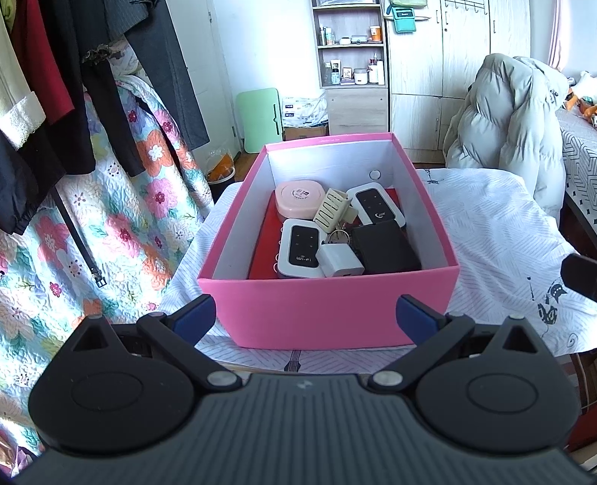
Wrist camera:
(1) Which of these two is further from the camera: the pink box @ (329, 308), the spot at pixel (386, 350)? Answer in a sentence.
Solution: The farther one is the spot at pixel (386, 350).
(2) I'm trying to figure out if the spot at pixel (490, 185) or the spot at pixel (202, 79) is closer to the camera. Which? Tell me briefly.
Solution: the spot at pixel (490, 185)
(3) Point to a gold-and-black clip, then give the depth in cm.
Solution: I can't tell, because I don't see any gold-and-black clip.
(4) Please report the distance between the lens and the white charger @ (338, 261). Tell me briefly.
Solution: Approximately 29.9 centimetres.
(5) Give the pixel coordinates of a black wallet.
Solution: (386, 245)
